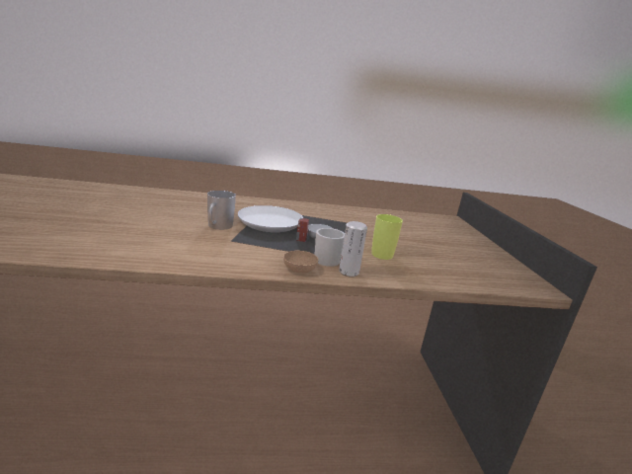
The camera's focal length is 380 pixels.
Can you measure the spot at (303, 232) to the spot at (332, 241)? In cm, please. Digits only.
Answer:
17.7
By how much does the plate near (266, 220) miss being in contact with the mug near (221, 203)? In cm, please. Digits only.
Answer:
1.7
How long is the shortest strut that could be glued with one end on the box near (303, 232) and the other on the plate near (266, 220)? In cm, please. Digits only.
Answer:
2.8
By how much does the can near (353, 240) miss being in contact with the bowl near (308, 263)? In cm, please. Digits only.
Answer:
5.7
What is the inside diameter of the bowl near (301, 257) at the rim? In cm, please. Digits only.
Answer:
8.6
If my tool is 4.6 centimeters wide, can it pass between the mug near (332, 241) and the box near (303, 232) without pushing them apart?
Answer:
Yep.
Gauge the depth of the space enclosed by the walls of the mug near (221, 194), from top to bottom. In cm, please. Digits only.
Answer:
10.0
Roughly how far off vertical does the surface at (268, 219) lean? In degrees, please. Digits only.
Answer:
90
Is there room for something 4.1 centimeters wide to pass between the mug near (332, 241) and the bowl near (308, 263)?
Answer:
Nope.
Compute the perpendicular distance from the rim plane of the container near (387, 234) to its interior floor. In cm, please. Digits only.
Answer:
11.2
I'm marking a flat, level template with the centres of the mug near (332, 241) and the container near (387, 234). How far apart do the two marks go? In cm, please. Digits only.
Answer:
18.8
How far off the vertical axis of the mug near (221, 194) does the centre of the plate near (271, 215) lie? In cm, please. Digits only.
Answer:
16.3
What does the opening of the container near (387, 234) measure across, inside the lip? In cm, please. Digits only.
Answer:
7.1
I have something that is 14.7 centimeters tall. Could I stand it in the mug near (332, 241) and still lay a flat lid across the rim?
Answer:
Nope.
